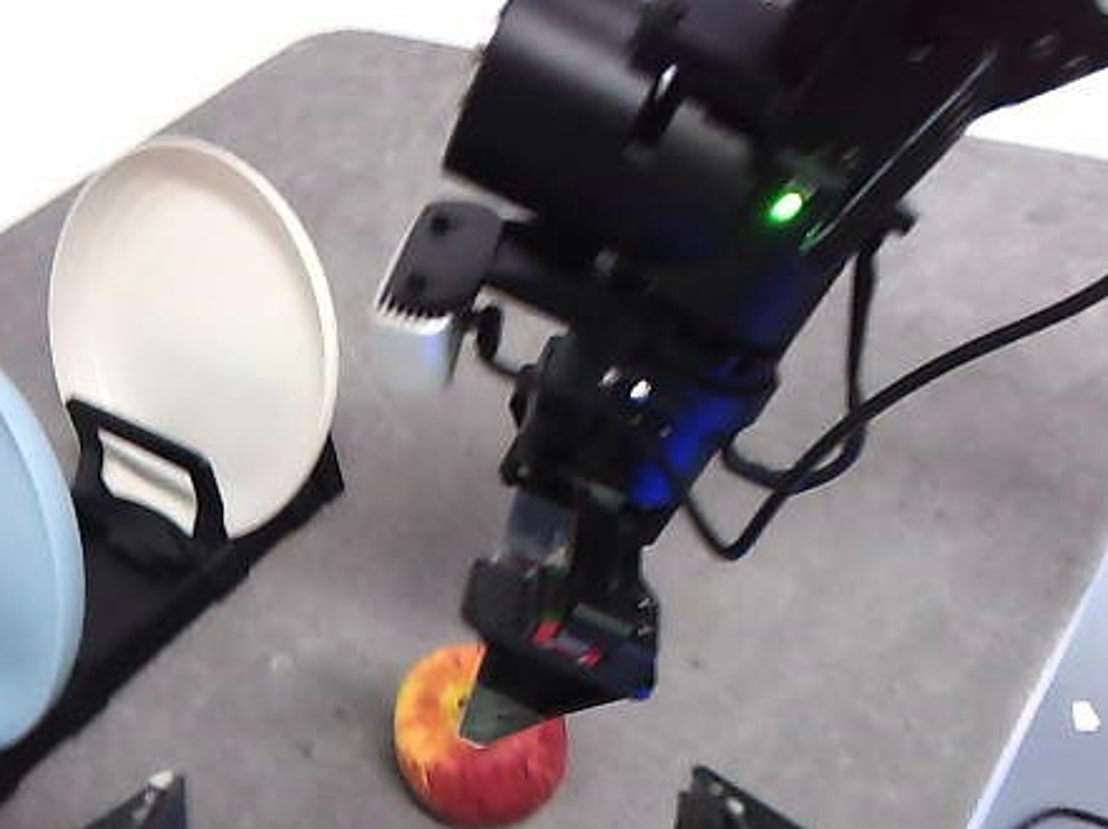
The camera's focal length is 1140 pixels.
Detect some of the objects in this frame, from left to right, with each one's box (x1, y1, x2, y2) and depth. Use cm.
1. white plate: [48, 138, 339, 535]; 60.0 cm
2. red apple: [394, 643, 568, 826]; 43.8 cm

